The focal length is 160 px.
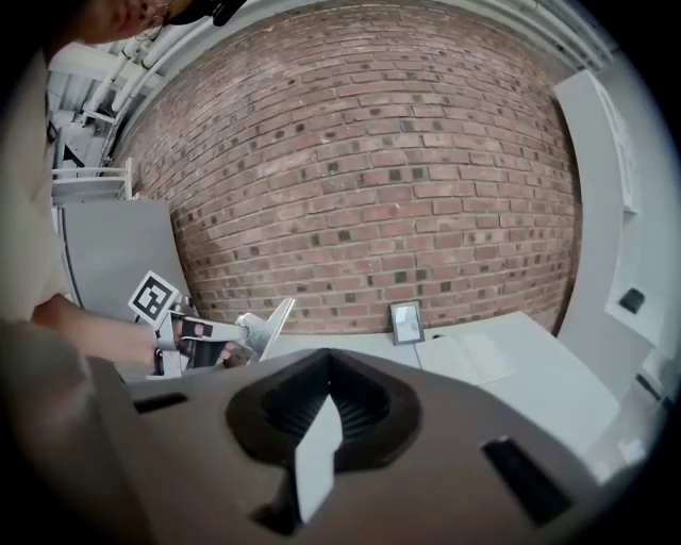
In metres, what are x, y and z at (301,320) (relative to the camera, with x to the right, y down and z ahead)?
(-0.141, 0.212, 0.672)

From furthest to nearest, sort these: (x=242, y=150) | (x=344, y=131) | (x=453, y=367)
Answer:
(x=242, y=150) > (x=344, y=131) > (x=453, y=367)

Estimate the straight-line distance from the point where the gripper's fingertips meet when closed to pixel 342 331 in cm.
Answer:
58.8

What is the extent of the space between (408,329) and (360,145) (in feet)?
2.162

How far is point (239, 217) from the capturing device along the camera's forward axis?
57.2 cm

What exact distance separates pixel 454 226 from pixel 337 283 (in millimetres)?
474

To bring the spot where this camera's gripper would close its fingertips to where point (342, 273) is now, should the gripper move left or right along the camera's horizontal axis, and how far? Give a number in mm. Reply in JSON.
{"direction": "right", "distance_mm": 35}

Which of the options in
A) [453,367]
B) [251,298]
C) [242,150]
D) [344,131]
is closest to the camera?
[453,367]

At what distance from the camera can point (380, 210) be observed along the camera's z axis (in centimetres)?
50.1

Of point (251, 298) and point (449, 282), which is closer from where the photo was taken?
point (449, 282)

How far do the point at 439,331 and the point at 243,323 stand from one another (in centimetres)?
66.0

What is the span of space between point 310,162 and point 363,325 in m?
0.644

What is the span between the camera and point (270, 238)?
58.2cm

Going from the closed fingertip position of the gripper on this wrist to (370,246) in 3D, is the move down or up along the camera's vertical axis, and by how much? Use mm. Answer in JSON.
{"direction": "up", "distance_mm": 141}

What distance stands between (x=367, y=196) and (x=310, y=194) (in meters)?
0.194

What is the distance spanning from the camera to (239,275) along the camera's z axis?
65.0 cm

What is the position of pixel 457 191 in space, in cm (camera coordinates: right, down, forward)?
(42.1, -27.8, 43.9)

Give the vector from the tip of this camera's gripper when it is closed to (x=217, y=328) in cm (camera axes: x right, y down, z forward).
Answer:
(-17.9, 3.7, 10.9)

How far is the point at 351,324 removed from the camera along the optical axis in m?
0.641

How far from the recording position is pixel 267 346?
0.266 m

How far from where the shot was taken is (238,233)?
0.593m

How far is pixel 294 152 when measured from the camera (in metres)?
0.477

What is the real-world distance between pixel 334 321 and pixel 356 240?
0.344 m

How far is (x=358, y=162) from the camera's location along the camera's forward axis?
1.521ft

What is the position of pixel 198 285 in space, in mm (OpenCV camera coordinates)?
(-731, 75, 713)

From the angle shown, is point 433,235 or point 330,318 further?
point 330,318

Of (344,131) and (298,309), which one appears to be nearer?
(344,131)
